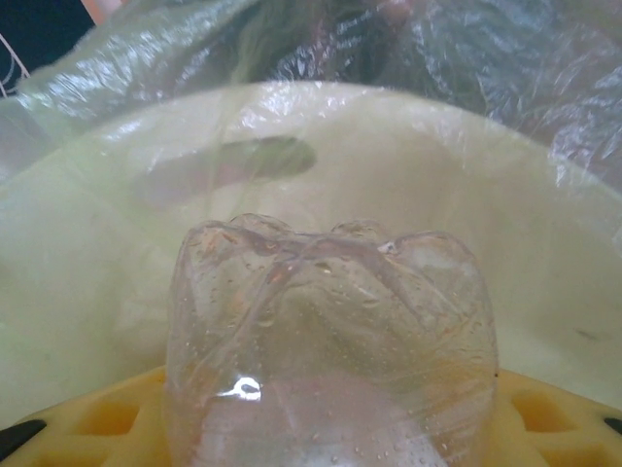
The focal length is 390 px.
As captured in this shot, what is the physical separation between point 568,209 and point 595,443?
0.289 feet

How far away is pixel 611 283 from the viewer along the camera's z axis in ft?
0.395

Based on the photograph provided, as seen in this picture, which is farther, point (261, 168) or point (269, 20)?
point (261, 168)

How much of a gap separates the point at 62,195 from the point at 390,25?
13.3 centimetres

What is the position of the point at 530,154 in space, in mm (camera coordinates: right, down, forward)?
(73, -28, 126)

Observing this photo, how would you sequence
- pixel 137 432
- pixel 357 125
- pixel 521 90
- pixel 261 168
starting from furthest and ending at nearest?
pixel 261 168
pixel 357 125
pixel 521 90
pixel 137 432

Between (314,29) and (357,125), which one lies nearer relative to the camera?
(314,29)

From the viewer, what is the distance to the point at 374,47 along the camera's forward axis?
0.131m

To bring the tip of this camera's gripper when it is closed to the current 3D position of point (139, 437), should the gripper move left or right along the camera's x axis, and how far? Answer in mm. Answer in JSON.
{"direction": "left", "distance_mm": 29}

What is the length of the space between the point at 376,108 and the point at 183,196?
95 millimetres

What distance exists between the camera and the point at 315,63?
0.465 ft

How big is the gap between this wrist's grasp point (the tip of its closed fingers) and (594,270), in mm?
99

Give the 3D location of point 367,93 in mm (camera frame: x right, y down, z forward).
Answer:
(22, -55, 145)

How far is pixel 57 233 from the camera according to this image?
0.151m

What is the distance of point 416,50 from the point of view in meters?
0.127

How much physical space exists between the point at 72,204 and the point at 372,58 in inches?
5.00

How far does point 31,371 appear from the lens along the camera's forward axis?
0.165 metres

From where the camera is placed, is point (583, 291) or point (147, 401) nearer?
point (147, 401)

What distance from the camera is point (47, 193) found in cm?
14.1

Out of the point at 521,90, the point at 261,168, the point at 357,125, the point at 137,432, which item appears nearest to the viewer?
the point at 137,432

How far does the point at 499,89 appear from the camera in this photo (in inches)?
4.83

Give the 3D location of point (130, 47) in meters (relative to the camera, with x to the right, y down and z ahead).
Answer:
(-0.061, -0.065, 0.129)

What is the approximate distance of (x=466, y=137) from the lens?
0.138 m

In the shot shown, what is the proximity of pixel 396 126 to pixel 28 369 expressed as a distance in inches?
7.24

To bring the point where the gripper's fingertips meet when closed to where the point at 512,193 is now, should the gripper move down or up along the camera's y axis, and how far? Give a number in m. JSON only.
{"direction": "up", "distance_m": 0.050}

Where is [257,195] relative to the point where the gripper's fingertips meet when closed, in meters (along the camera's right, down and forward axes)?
(-0.029, -0.056, 0.100)
